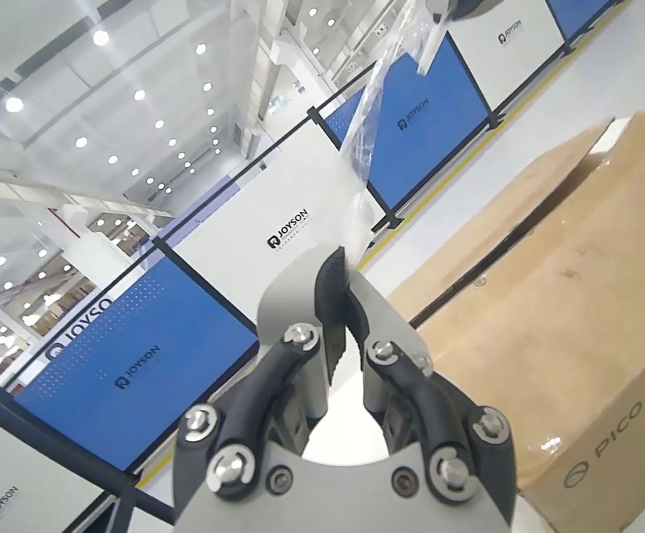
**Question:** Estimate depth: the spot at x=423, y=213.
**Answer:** Somewhere near 7.7 feet.

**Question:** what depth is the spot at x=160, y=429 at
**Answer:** The depth is 7.4 feet.

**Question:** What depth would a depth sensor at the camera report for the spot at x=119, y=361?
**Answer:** It's 7.0 feet away.

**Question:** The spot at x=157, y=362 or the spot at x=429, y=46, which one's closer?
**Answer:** The spot at x=429, y=46 is closer to the camera.

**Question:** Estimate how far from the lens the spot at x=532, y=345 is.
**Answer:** Around 0.6 feet.

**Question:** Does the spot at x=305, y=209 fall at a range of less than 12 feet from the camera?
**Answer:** Yep.

